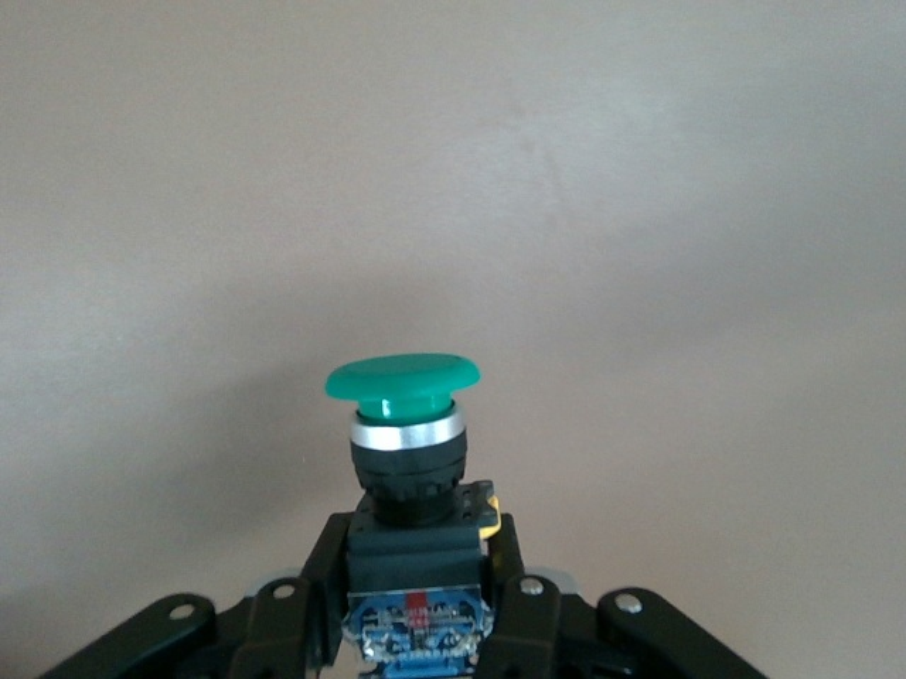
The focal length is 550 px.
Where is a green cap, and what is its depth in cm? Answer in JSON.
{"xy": [404, 388], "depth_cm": 13.8}
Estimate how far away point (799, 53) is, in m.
0.323
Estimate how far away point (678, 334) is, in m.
0.348
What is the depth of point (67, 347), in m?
0.312
